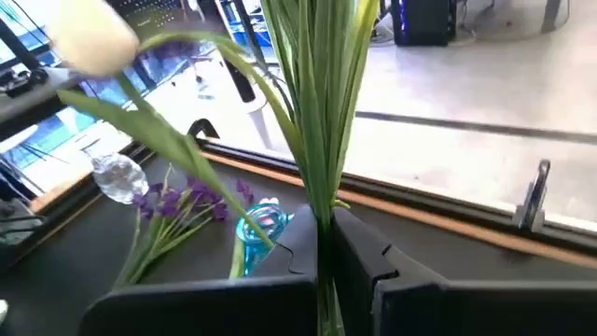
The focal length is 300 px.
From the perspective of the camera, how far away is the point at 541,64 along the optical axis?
2.15 meters

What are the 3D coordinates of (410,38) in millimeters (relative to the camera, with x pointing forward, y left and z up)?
(2836, -997, 1220)

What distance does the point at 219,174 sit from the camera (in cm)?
56.9

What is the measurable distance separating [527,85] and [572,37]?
75.4 centimetres

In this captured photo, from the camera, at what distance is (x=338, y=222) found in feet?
0.29

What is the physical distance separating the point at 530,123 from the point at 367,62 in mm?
1521

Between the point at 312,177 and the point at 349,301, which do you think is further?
the point at 312,177

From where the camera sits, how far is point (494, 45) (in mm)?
2514

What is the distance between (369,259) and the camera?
6.8cm

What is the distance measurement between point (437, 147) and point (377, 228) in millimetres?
1608

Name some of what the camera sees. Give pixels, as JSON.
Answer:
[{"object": "blue vase", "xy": [261, 224]}]

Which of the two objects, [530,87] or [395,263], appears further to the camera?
[530,87]

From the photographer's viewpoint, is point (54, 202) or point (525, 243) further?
point (54, 202)

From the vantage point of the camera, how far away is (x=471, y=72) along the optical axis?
2302mm

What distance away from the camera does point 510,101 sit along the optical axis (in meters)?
1.94

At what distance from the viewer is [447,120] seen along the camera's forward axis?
1967 millimetres

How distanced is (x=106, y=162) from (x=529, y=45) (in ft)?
9.76

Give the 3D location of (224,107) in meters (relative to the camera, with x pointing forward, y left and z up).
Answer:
(2.837, 0.751, 0.570)
